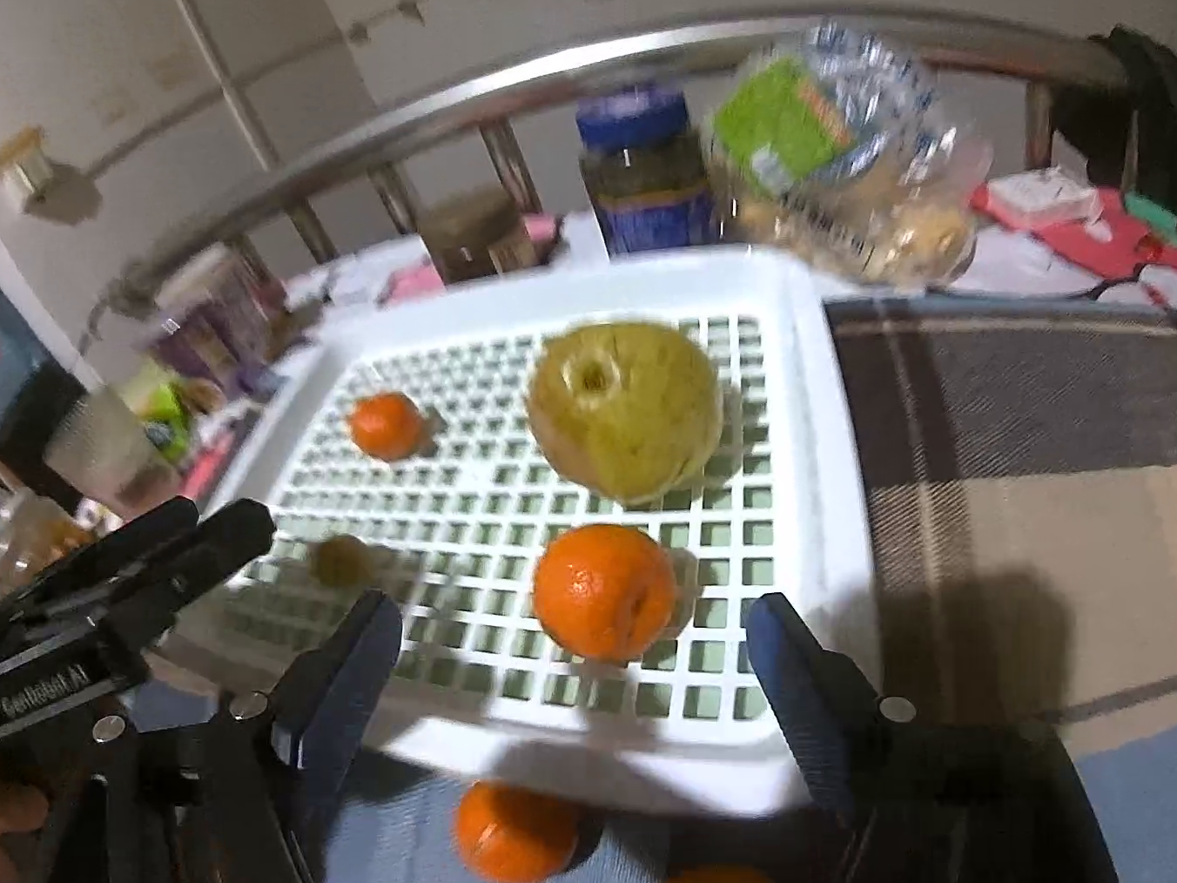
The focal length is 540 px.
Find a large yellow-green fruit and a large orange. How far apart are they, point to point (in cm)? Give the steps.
Large yellow-green fruit: pixel (622, 398), depth ≈ 16.2 cm
Large orange: pixel (603, 583), depth ≈ 14.7 cm
Offset in the image plane ≈ 5.3 cm
Depth offset = 16.2 - 14.7 = 1.5 cm
Straight-line distance = sqrt(offset in the image plane^2 + depth offset^2) = sqrt(5.3^2 + 1.5^2) = 5.5 cm
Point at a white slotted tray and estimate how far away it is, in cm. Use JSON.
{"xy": [666, 732], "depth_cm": 14.7}
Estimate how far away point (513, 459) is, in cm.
24.6
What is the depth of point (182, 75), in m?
0.733
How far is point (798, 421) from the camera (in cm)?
20.3
